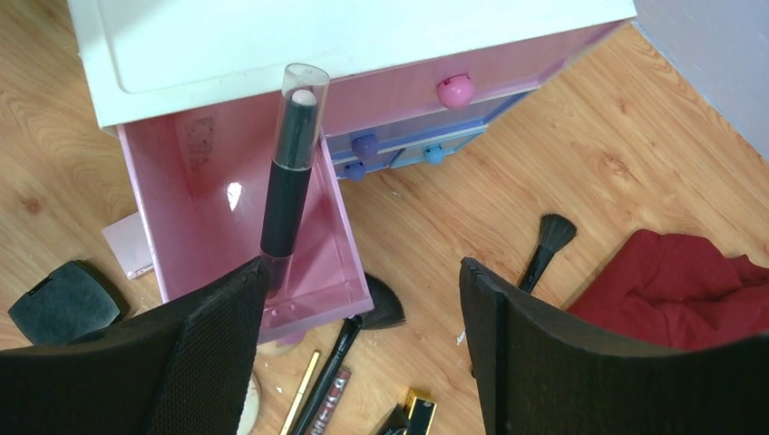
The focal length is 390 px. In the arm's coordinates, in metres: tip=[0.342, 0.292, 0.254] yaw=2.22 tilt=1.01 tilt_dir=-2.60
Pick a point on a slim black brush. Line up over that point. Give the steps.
Slim black brush: pixel (385, 316)
Spot straight below the gripper: (334, 266)
Gap right in the picture: about 0.049 m
Gap up in the picture: about -0.047 m
Picture right, in the arm's axes = (cos(yaw), sin(yaw)) = (cos(2.22), sin(2.22)) = (-0.605, 0.797)
Picture up, in the arm's axes = (-sin(yaw), cos(yaw)) = (-0.797, -0.605)
Move = gap right * picture right + gap up * picture up = 0.049 * (-0.605, 0.797) + (-0.047) * (-0.797, -0.605) = (0.008, 0.067) m
New position = tip + move = (0.342, 0.292) + (0.008, 0.067) = (0.350, 0.359) m
Distance to move = sqrt(0.008^2 + 0.067^2) = 0.067 m
Lined up before the move (within 0.02 m)? 0.067 >= 0.02, so no
